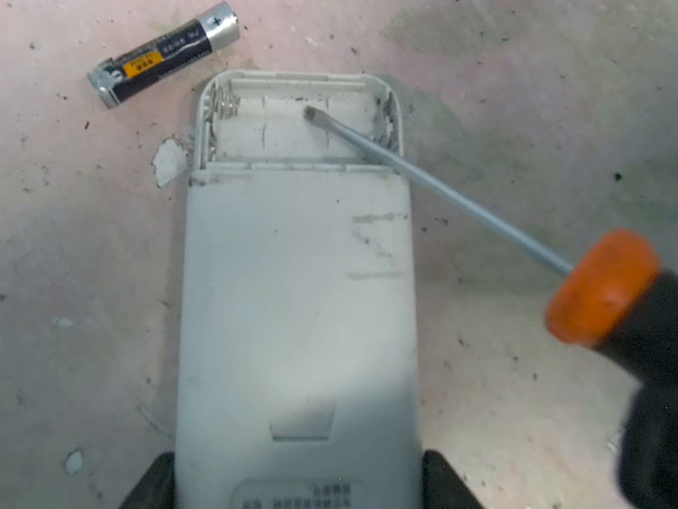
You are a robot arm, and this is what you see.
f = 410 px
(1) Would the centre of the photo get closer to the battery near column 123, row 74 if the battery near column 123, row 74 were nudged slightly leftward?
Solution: no
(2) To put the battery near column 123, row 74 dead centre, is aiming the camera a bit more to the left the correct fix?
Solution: yes
